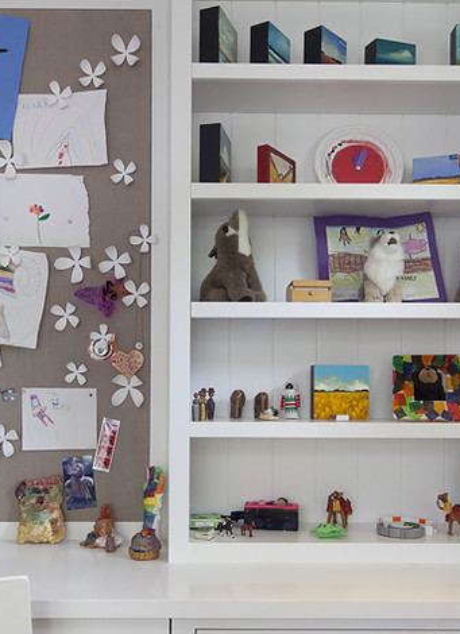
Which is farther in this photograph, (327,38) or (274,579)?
(327,38)

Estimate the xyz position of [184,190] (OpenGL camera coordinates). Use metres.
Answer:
(-0.12, 0.32, -2.19)

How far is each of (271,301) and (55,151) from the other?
2.57 ft

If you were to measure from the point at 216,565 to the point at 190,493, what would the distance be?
362mm

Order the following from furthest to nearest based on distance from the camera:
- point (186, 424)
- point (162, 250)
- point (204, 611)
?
point (162, 250), point (186, 424), point (204, 611)

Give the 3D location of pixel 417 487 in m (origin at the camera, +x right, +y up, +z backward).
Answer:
(0.55, -0.51, -2.48)

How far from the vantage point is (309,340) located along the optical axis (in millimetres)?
2508

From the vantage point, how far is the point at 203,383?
2468 millimetres

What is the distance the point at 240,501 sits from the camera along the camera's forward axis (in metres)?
2.44

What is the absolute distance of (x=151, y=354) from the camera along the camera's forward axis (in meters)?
2.50

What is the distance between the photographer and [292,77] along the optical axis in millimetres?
2234

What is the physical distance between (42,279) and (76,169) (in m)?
0.35

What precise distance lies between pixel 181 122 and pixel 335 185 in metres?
0.44

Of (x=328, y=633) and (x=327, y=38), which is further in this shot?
(x=327, y=38)

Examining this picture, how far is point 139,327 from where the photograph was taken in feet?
8.21

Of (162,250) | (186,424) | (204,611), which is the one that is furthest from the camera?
(162,250)

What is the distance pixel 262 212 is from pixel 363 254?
32 cm

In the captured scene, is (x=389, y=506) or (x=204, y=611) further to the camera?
(x=389, y=506)

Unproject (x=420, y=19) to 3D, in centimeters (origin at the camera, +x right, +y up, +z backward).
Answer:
(55, 87, -261)

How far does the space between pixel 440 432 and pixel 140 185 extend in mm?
1127

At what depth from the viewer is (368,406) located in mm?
2456

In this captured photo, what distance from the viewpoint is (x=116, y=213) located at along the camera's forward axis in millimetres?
2520

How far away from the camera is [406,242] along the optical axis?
2.49 meters
